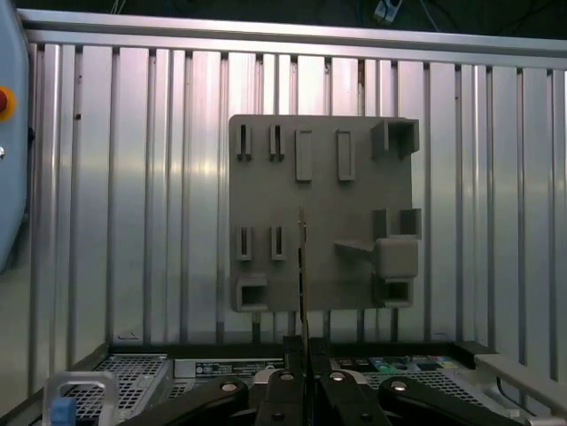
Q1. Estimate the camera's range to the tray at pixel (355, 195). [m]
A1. 0.395

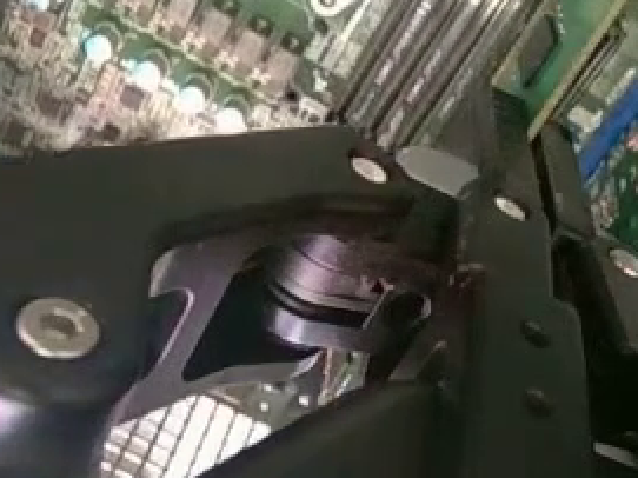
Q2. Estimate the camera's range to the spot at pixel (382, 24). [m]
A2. 0.253

